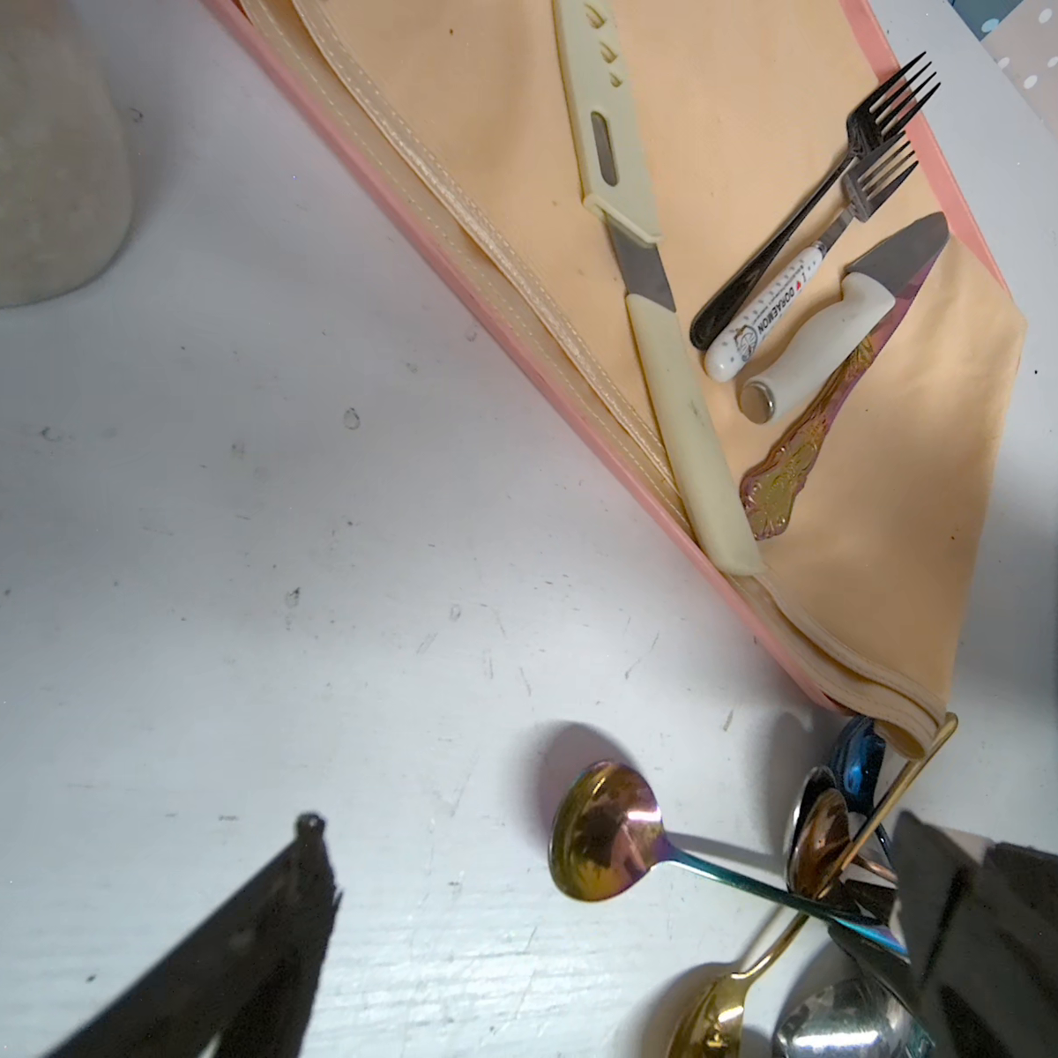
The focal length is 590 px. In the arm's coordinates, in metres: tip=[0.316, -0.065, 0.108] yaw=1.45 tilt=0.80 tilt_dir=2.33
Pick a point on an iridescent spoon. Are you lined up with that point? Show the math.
Iridescent spoon: pixel (609, 846)
Spot straight below the gripper: (437, 737)
Gap right in the picture ≈ 0.052 m
Gap up in the picture ≈ -0.036 m
Picture right, in the arm's axes = (cos(yaw), sin(yaw)) = (cos(1.45), sin(1.45)) = (0.121, 0.993)
Picture up, in the arm's axes = (-sin(yaw), cos(yaw)) = (-0.993, 0.121)
Move = gap right * picture right + gap up * picture up = 0.052 * (0.121, 0.993) + (-0.036) * (-0.993, 0.121) = (0.042, 0.047) m
Target = tip + move = (0.316, -0.065) + (0.042, 0.047) = (0.358, -0.018) m
Distance to move = sqrt(0.042^2 + 0.047^2) = 0.063 m
Lined up (within 0.02 m)? 0.063 >= 0.02, so no
